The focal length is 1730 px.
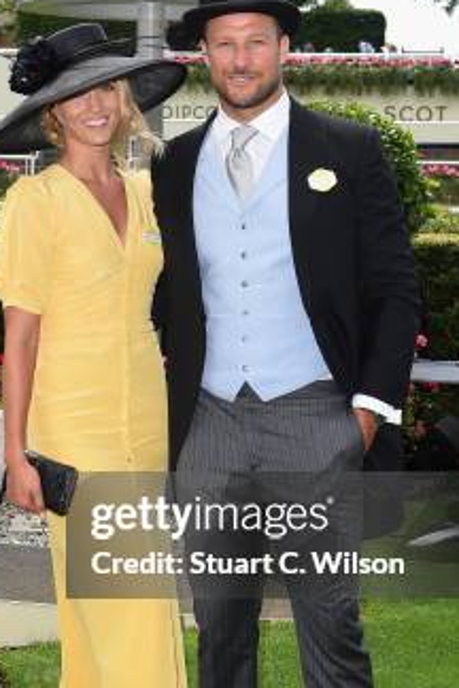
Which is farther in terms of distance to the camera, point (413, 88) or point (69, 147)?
point (413, 88)

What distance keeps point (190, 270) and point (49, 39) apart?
720 millimetres

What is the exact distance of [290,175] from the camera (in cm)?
449

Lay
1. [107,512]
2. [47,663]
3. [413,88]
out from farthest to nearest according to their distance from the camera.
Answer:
1. [413,88]
2. [47,663]
3. [107,512]

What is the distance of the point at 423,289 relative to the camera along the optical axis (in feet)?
36.5

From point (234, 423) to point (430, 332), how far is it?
22.3 ft

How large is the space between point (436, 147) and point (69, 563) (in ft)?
94.2

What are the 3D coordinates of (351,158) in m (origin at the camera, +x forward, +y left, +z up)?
(4.50, -0.32, 0.48)

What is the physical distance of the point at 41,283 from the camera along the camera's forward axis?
14.5 feet

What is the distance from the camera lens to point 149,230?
4.56 meters

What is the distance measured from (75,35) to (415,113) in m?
28.1

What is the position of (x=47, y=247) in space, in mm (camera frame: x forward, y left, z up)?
(4413, 464, 247)

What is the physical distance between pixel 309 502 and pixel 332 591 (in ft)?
0.78

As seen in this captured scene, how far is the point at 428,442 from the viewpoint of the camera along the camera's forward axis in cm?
1073

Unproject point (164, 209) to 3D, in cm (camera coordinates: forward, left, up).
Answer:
(456, 17, 36)

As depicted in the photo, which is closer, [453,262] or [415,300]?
[415,300]

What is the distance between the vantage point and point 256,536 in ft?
15.1

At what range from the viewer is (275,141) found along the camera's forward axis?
4574mm

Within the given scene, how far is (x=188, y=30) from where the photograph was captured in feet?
15.4

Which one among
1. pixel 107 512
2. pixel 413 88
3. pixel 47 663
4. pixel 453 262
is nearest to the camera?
pixel 107 512

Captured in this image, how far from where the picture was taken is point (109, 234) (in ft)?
14.7

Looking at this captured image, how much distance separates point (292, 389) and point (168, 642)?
2.35ft

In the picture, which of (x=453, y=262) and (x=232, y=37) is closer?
(x=232, y=37)
